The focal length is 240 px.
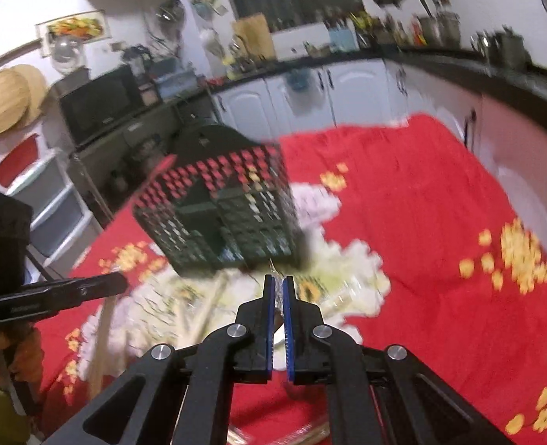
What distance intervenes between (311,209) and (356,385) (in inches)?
11.17

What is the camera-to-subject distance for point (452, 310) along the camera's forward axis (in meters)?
0.160

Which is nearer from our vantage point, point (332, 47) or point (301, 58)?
point (332, 47)

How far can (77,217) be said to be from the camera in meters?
0.798

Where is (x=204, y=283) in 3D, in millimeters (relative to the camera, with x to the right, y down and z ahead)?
(-84, 73, 278)

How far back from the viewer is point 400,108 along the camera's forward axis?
109.5 centimetres

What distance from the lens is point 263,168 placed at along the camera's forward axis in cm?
27.4

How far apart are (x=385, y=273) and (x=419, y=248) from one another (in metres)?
0.049

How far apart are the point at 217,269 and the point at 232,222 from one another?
8.3cm

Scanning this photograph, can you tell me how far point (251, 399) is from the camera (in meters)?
0.160

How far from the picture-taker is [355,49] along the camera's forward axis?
1486mm

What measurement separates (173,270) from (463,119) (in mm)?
643

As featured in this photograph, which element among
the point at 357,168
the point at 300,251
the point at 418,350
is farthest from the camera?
the point at 357,168

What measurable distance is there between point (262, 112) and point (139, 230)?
1.453m

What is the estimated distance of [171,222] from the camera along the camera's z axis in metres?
0.253

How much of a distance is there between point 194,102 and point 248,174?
68.09 inches

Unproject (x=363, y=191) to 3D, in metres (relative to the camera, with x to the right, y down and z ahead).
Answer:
(0.127, -0.045, 0.324)

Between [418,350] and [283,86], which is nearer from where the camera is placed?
[418,350]

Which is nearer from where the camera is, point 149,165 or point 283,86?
point 149,165

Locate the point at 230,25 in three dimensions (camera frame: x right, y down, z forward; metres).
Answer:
(-0.403, -1.795, 1.634)

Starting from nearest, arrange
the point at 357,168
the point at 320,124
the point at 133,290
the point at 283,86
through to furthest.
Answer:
the point at 133,290
the point at 357,168
the point at 283,86
the point at 320,124

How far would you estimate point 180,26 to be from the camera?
4.736 feet

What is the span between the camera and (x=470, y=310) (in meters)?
0.150
